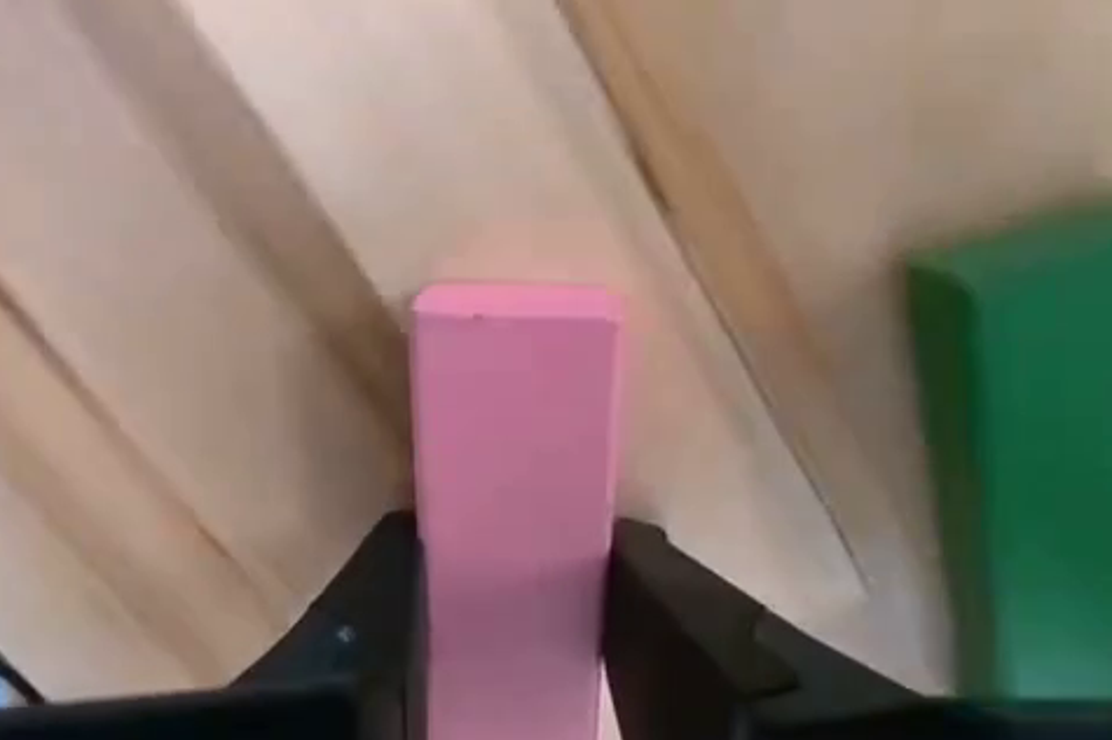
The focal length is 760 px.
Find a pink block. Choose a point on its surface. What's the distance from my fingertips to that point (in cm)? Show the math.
Where the fingertips would meet: pixel (547, 547), depth ≈ 10.9 cm
Pink block: pixel (511, 429), depth ≈ 8.2 cm
Ahead = object depth - fingertip depth = 8.2 - 10.9 = -2.7 cm
Right of the fingertips ≈ -0.6 cm
Down from the fingertips ≈ -1.7 cm
Distance = √(ahead² + right² + down²) = √((-2.7)² + (-0.6)² + (-1.7)²) = 3.2 cm
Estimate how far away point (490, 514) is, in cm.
8.6
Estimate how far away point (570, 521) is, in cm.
8.6
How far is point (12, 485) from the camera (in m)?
0.101
